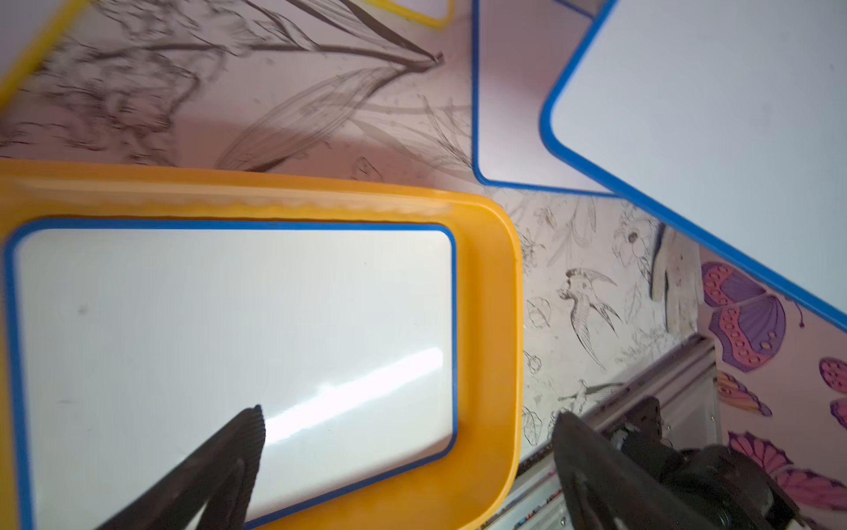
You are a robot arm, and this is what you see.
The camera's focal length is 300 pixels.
Is it a move to the right to line the TCP up with the blue-framed whiteboard at (172, 323)?
nope
In gripper-forward terms, how far away is the blue-framed whiteboard at (172, 323) from the tips in mm? Roughly is fine. Reply in plain English.
The blue-framed whiteboard at (172, 323): 103 millimeters.
